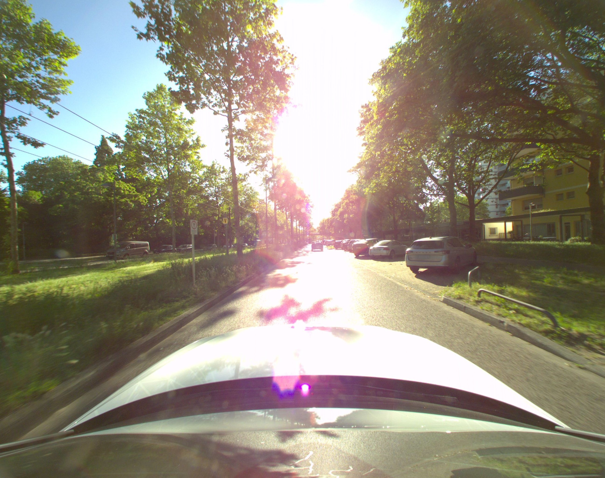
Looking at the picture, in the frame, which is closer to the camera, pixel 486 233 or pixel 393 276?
pixel 393 276

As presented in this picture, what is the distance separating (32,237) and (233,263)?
47.2 metres

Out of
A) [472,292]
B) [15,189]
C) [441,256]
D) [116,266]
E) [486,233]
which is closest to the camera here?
[472,292]

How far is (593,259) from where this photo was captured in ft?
29.3

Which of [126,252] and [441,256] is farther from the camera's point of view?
[126,252]

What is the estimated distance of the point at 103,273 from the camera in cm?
1184

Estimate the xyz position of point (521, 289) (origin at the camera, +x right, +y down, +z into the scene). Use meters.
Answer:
(5.23, 1.25, 5.51)

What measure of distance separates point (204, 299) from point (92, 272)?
11625 millimetres

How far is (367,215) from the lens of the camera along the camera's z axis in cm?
2982

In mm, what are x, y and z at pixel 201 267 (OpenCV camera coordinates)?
(-3852, 1076, 8305)

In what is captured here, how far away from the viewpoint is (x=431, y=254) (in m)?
8.67

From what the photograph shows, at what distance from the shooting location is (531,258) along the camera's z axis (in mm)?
10904

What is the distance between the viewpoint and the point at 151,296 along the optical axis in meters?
5.24

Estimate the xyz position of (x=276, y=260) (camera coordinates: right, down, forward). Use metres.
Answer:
(-2.16, 1.61, 16.34)

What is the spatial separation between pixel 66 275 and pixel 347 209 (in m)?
35.6

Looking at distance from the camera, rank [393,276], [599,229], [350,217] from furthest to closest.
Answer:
[350,217]
[599,229]
[393,276]

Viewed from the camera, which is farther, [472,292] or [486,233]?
[486,233]

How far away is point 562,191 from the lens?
1012 inches

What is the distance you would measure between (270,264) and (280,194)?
22.7 metres

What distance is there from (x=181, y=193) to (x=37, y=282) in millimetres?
35320

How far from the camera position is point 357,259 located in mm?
17688

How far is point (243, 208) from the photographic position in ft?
147

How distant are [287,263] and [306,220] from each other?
5608 centimetres
